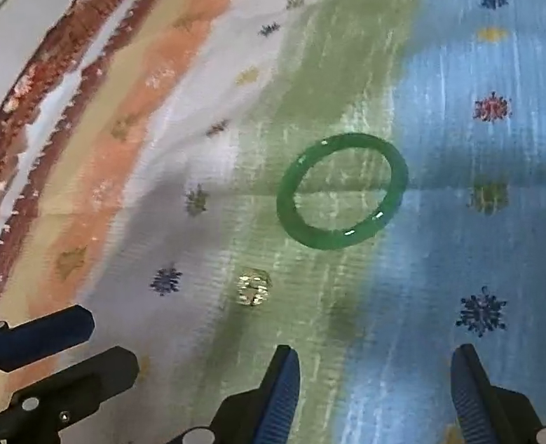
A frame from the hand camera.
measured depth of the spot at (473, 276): 7 inches
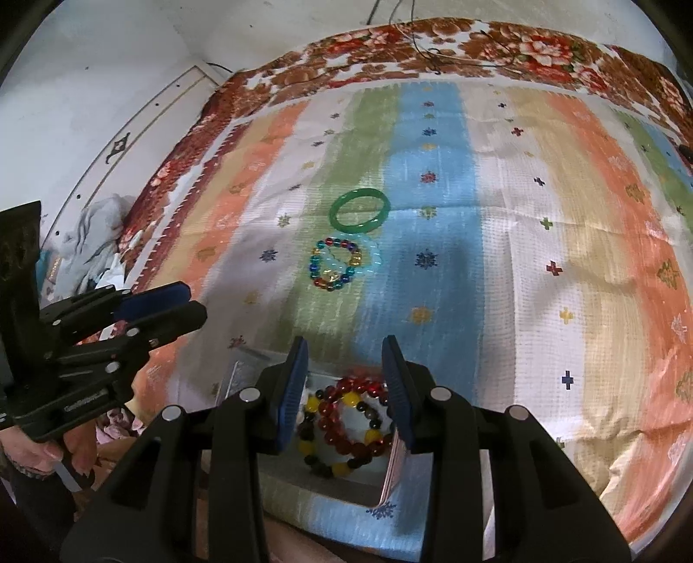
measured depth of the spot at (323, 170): 15 inches
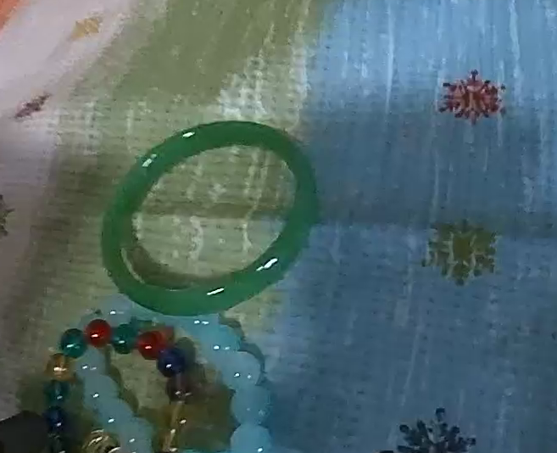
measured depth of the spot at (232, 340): 6 inches
